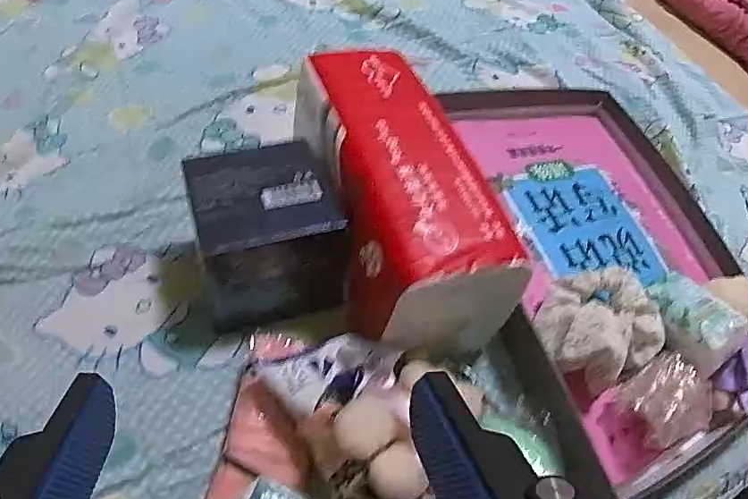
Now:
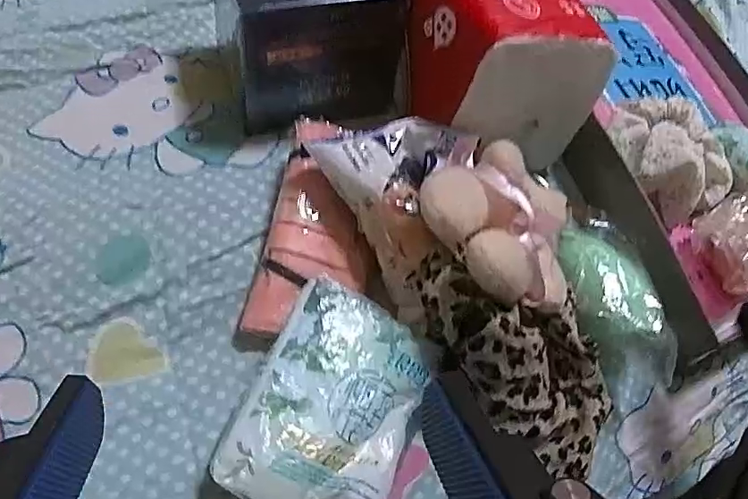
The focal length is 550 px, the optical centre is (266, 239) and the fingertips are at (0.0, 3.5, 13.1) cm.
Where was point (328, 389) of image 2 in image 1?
out of view
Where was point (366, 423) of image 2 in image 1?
out of view
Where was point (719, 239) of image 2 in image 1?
[639, 404]
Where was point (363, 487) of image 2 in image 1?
out of view
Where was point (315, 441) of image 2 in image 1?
out of view
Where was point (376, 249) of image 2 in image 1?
[311, 447]
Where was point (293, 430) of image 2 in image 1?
out of view
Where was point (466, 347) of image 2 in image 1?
out of view
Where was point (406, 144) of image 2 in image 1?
[339, 362]
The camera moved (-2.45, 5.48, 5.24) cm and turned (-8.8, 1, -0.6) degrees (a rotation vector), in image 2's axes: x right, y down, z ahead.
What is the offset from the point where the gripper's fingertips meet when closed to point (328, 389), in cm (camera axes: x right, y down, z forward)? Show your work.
Same point in image 1: out of view, so can't triangulate
Depth by eye ≈ 16.2 cm
Right of the camera ≈ 1.9 cm
Down from the camera ≈ 4.6 cm
From the fingertips = (right, down, depth) - fingertips = (1.9, 4.6, 16.2) - (0.0, 3.5, 13.1) = (1.9, 1.1, 3.1) cm
Between the fingers? no
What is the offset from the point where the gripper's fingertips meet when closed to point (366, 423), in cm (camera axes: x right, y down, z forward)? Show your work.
Same point in image 1: out of view, so can't triangulate
Depth by eye ≈ 16.1 cm
Right of the camera ≈ 3.1 cm
Down from the camera ≈ 5.7 cm
From the fingertips = (right, down, depth) - fingertips = (3.1, 5.7, 16.1) - (0.0, 3.5, 13.1) = (3.1, 2.2, 3.0) cm
Between the fingers? no
